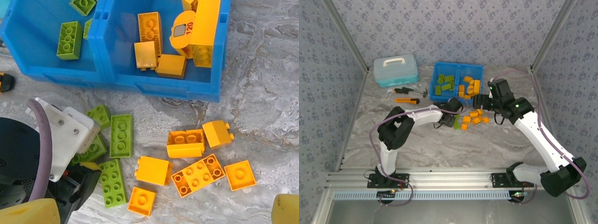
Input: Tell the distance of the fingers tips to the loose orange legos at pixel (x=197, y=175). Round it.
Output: approximately 22 centimetres
